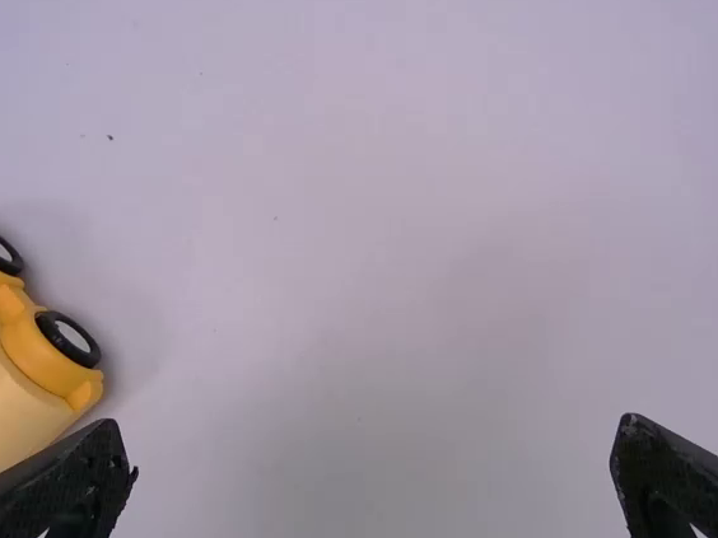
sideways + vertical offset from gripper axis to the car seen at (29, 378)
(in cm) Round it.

left by 11; down by 3

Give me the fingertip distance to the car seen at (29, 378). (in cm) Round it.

13

